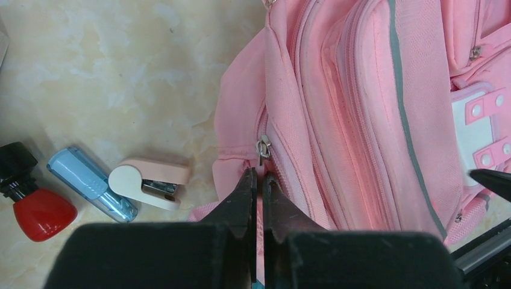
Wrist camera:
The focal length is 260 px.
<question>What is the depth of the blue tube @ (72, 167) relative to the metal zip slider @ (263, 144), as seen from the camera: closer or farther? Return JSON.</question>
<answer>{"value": "farther"}</answer>
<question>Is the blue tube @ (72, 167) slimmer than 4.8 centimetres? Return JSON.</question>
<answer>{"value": true}</answer>
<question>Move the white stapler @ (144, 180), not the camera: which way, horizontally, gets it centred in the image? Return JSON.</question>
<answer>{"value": "right"}</answer>
